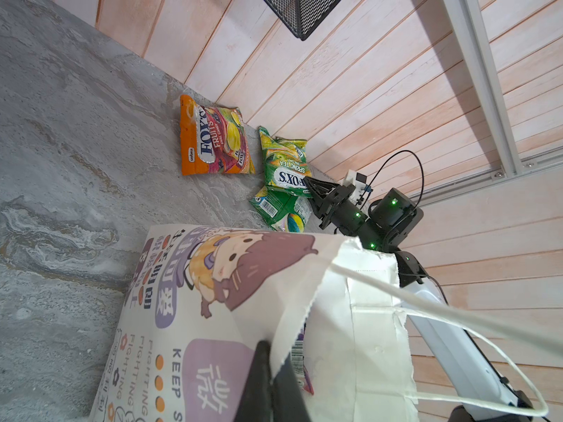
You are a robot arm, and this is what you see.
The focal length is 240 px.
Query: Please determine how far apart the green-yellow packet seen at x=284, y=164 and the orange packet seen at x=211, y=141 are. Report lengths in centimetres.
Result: around 16.4 centimetres
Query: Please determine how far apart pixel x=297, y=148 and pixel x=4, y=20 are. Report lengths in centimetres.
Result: around 48.1 centimetres
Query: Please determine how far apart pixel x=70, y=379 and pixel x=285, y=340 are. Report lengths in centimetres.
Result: around 29.1 centimetres
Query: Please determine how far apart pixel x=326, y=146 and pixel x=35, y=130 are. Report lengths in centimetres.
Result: around 53.3 centimetres
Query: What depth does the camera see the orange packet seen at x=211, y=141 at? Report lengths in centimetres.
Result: around 40.4 centimetres
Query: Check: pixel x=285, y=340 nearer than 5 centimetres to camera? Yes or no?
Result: no
